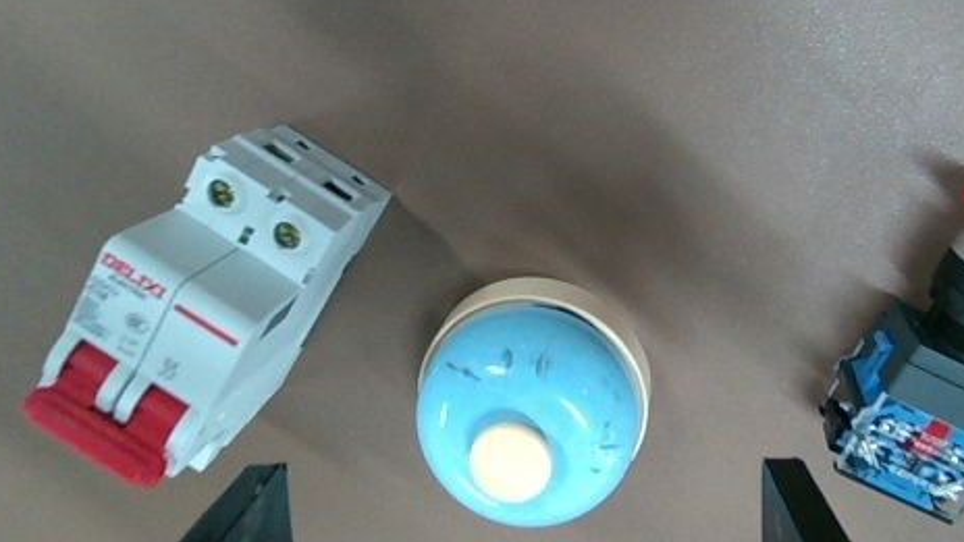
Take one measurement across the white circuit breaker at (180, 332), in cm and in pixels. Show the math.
Real size ≈ 8.9 cm
Edges: (99, 463), (304, 136)
Size in pixels = sqrt((304 - 99)^2 + (463 - 136)^2) = 386 px
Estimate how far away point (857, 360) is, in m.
0.212
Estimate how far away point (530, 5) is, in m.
0.205
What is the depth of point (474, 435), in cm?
19.5
